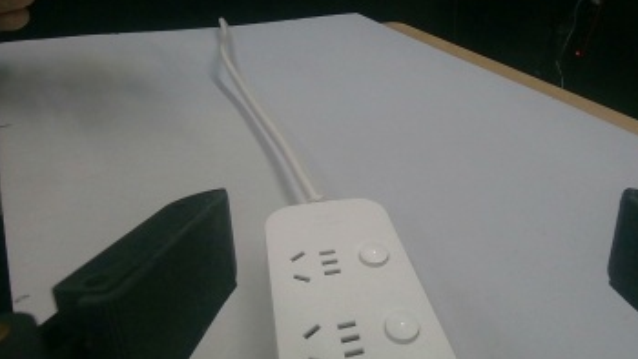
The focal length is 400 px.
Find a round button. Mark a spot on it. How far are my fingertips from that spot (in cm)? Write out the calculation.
Where the fingertips would meet: at (409, 199), depth ~ 11.2 cm
Round button: at (401, 327), depth ~ 16.6 cm
Forward = object depth - fingertip depth = 16.6 - 11.2 = 5.4 cm
Right of the fingertips ~ 0.1 cm
Down from the fingertips ~ 5.7 cm
Straight-line distance = sqrt(forward**2 + right**2 + down**2) = sqrt(5.4**2 + 0.1**2 + 5.7**2) = 7.9 cm
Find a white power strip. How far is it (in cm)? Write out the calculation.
Pixel: (361, 338)
Edge pixels: (273, 310), (424, 295)
Apparent span = sqrt((424 - 273)**2 + (310 - 295)**2) = 152 px
Physical span ~ 6.7 cm
Distance = focal length * physical span / apparent span = 400 * 6.7 / 152 = 17.6 cm
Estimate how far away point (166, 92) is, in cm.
39.0
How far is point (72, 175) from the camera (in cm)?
27.0
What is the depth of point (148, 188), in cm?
26.8
